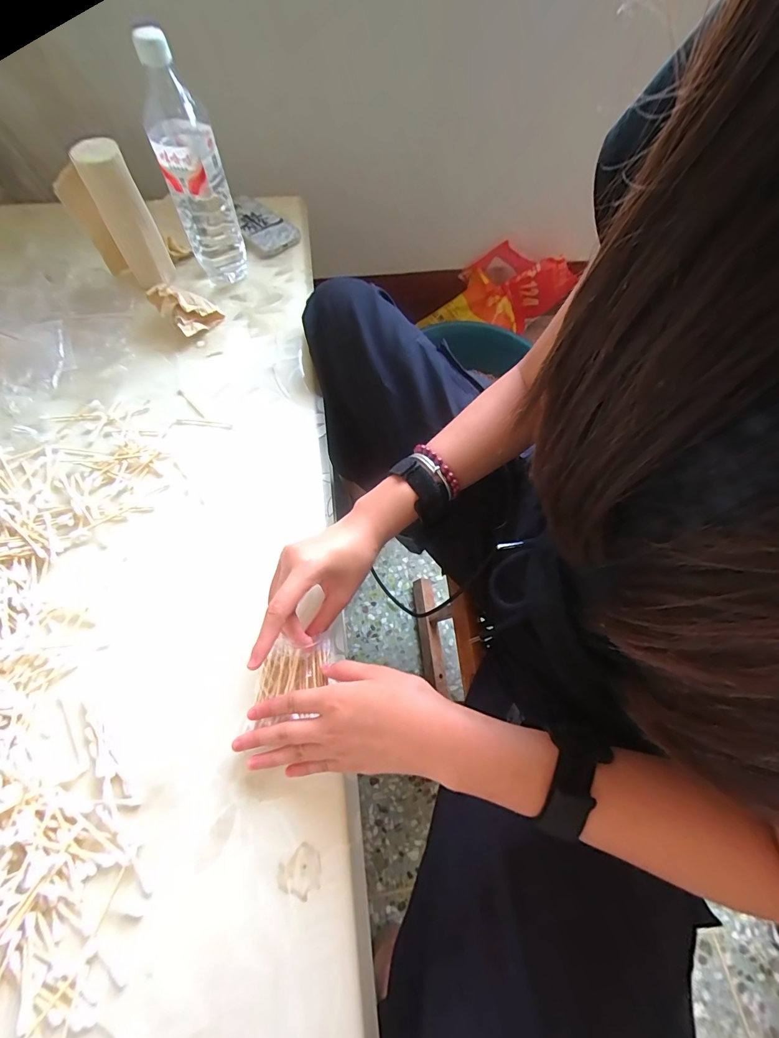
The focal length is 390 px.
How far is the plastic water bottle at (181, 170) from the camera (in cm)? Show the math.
Endpoints: (138, 26), (237, 282)
Physical size: about 30.6 cm
Apparent size = sqrt((237 - 138)^2 + (282 - 26)^2) = 274 px
Depth = focal length * physical size / apparent size = 390 * 30.6 / 274 = 43.6 cm
